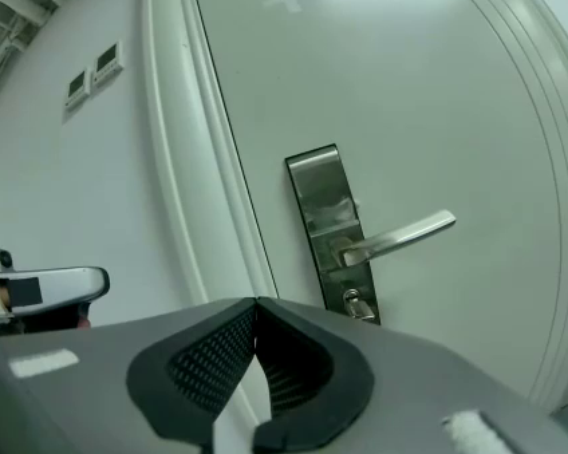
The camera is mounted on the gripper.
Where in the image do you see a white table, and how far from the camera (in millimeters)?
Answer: The camera can't see the white table from here.
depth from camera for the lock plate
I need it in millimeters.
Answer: 253mm
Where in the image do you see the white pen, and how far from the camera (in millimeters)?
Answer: I can't answer that: there isn't a white pen in the photo.
